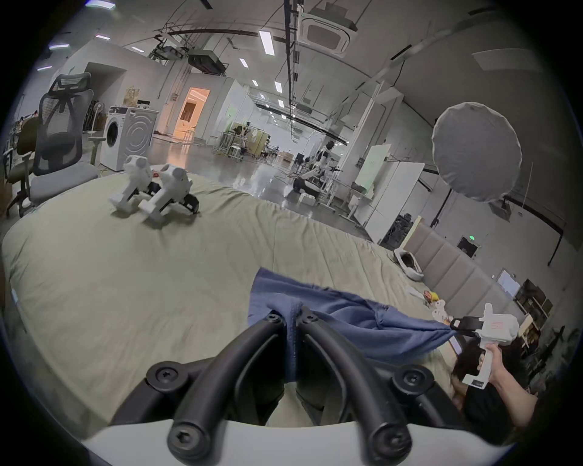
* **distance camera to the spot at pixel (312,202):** 3.63 m.
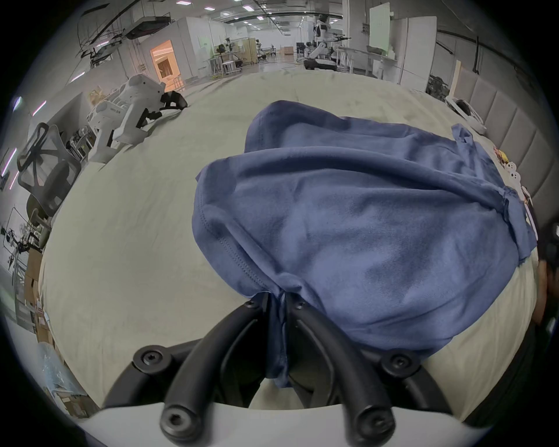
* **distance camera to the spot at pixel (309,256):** 0.10 m.
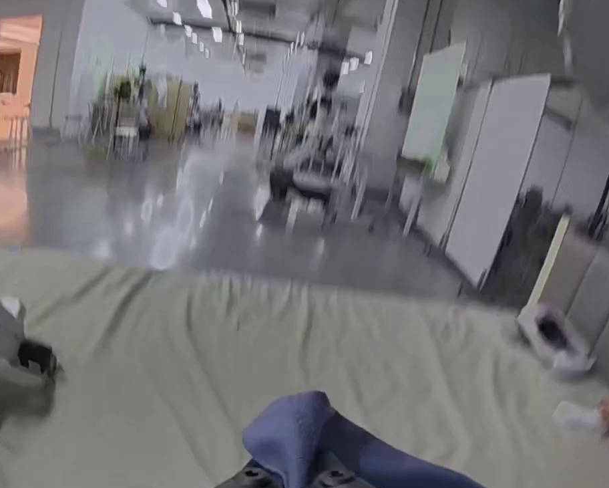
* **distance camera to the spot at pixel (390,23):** 5.41 m.
